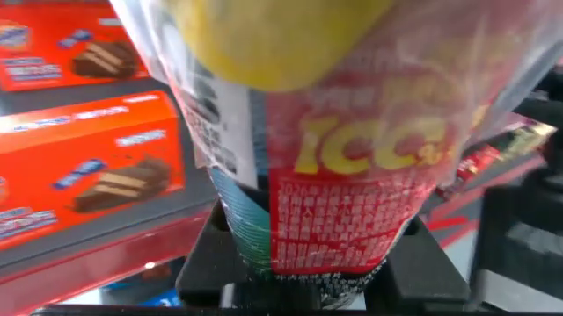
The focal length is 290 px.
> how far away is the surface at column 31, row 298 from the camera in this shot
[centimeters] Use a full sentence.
Along the camera's viewing axis, the surface at column 31, row 298 is 22.6 cm out.
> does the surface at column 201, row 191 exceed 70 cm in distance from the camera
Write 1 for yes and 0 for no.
0
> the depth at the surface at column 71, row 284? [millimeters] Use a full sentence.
The surface at column 71, row 284 lies at roughly 238 mm from the camera.
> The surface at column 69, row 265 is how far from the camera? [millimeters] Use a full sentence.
The distance from the camera to the surface at column 69, row 265 is 234 mm.
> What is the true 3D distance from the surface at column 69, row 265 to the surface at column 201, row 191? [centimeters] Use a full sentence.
Measured in 3D, the distance from the surface at column 69, row 265 to the surface at column 201, row 191 is 12.4 cm.
